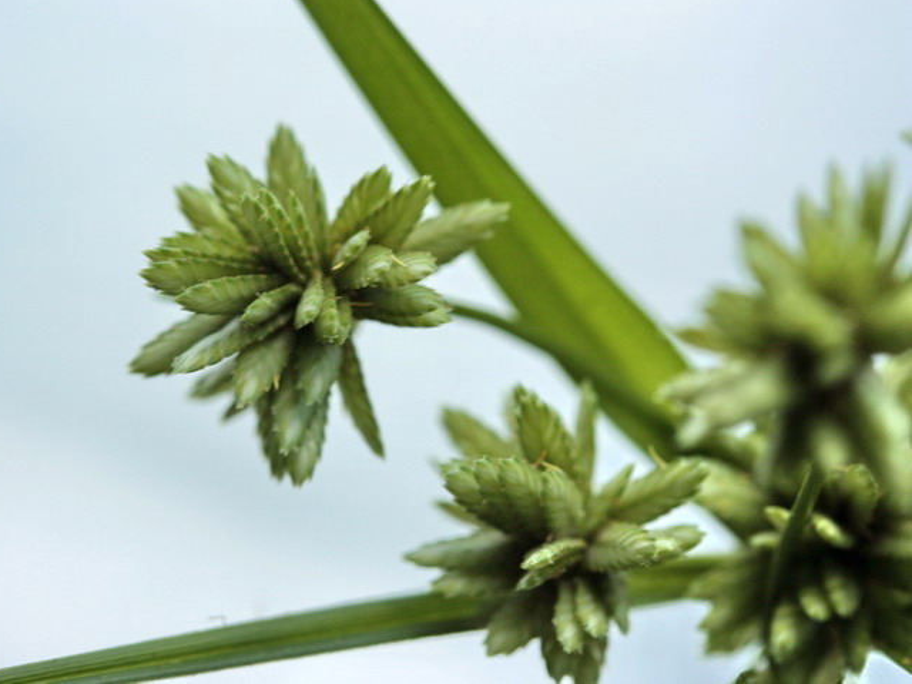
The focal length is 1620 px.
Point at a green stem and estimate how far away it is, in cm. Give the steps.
Position in the image: (576, 368)
Edge pixels: (451, 302), (673, 428)
Size in the image = sqrt((673 - 451)^2 + (428 - 302)^2) = 255 px
Physical size ≈ 1.4 cm
Depth = focal length * physical size / size in the image = 1620 * 1.4 / 255 = 8.9 cm
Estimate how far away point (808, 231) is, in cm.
6.0
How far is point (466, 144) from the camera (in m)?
0.094
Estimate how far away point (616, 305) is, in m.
0.095
